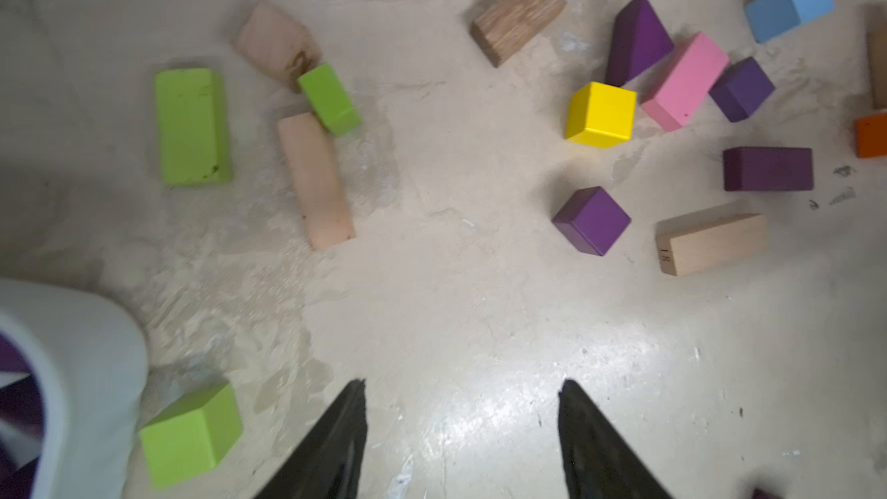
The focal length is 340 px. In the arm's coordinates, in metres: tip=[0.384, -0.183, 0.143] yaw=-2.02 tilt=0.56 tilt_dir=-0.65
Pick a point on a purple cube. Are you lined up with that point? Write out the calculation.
Purple cube: pixel (758, 168)
Where the gripper would land: (441, 303)
Error right in the image ≈ 0.222 m
Error up in the image ≈ 0.085 m
Image right, in the arm's axes = (cos(yaw), sin(yaw)) = (cos(-2.02), sin(-2.02)) = (-0.434, -0.901)
Image up, in the arm's axes = (-sin(yaw), cos(yaw)) = (0.901, -0.434)
Move = error right × image right + error up × image up = 0.222 × (-0.434, -0.901) + 0.085 × (0.901, -0.434) = (-0.020, -0.237) m
Goal = tip + move = (0.384, -0.183) + (-0.020, -0.237) = (0.364, -0.420) m
Distance to move = √((-0.020)² + (-0.237)²) = 0.238 m
Lined up (within 0.02 m)? 0.238 ≥ 0.02, so no
